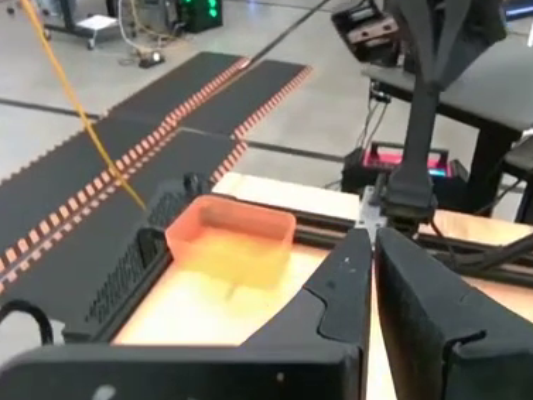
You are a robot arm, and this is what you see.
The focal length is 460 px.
**Before the grasp: does the orange bin at [229, 236] fit within a 33 cm grip aperture? Reply YES or NO.**
YES.

**What does the orange bin at [229, 236] measure lengthwise? Reply in plain English.**
Physically, the orange bin at [229, 236] is about 19.7 cm in length.

